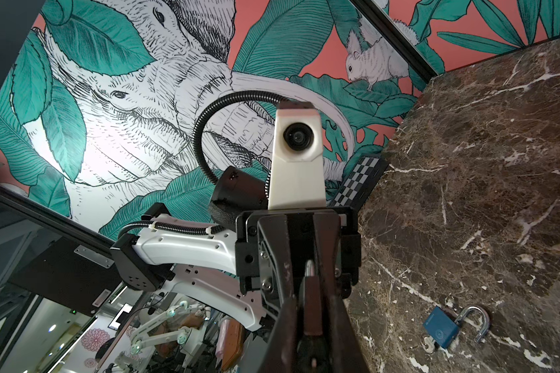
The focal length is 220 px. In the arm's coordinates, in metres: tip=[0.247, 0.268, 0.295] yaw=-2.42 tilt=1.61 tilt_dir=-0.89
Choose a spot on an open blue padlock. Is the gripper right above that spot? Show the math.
Open blue padlock: at (440, 330)
Going straight down, the gripper lands: below the picture
Gap right in the picture: about -0.042 m
Gap up in the picture: about 0.132 m
Picture right, in the arm's axes = (cos(yaw), sin(yaw)) = (cos(-2.42), sin(-2.42)) = (-0.751, -0.661)
Picture up, in the arm's axes = (-sin(yaw), cos(yaw)) = (0.661, -0.751)
Move = gap right * picture right + gap up * picture up = -0.042 * (-0.751, -0.661) + 0.132 * (0.661, -0.751) = (0.119, -0.071) m
Target = tip + move = (0.247, 0.268) + (0.119, -0.071) = (0.366, 0.197) m
Distance to move = sqrt(0.119^2 + (-0.071)^2) = 0.139 m
Lined up (within 0.02 m)? 0.139 >= 0.02, so no
